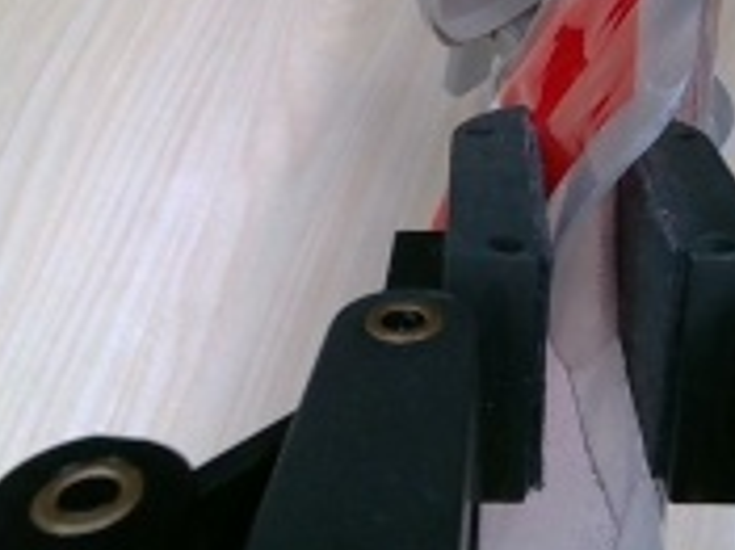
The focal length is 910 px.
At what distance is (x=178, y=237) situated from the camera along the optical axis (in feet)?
1.297

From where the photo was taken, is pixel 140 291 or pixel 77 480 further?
pixel 140 291

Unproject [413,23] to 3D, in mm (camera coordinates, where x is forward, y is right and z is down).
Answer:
(422, 22, -118)

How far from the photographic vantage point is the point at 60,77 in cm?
42.4

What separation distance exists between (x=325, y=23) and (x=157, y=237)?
0.407 feet

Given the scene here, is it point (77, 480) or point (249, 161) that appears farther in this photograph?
point (249, 161)

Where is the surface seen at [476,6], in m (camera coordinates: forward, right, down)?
(0.283, 0.035, -0.086)

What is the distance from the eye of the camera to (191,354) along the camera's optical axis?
0.379 metres

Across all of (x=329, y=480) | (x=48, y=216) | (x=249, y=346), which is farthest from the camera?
(x=48, y=216)

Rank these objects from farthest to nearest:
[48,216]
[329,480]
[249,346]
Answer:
[48,216]
[249,346]
[329,480]

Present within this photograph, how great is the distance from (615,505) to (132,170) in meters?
0.318

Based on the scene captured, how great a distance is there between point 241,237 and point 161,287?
0.037 metres

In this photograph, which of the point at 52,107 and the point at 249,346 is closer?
the point at 249,346

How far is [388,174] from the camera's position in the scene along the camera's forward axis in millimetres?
398

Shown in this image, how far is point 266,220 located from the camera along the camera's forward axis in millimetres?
395

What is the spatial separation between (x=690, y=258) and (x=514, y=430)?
2.4 centimetres

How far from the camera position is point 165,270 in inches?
15.38

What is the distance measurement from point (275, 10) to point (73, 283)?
151 millimetres

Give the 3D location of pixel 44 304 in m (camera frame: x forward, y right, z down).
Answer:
(0.390, -0.126, 0.010)

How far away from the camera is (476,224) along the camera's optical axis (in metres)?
0.089

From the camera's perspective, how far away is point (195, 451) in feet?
1.203

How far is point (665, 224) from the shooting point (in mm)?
85

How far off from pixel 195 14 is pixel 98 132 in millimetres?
70
